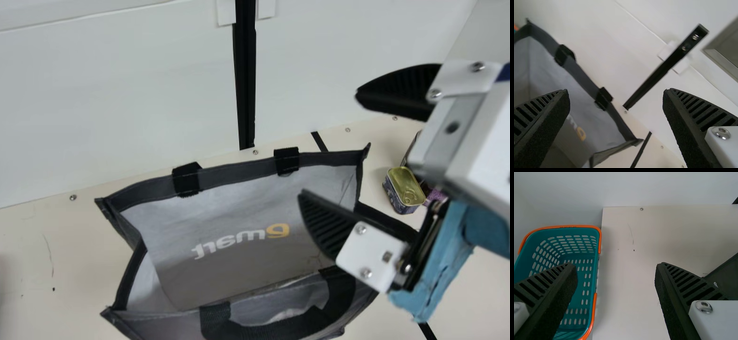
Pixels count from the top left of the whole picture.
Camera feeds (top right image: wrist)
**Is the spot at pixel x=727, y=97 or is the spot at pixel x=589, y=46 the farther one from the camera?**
the spot at pixel x=589, y=46

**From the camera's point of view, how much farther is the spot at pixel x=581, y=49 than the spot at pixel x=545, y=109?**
61.5 cm

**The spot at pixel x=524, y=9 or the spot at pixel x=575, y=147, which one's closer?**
the spot at pixel x=575, y=147

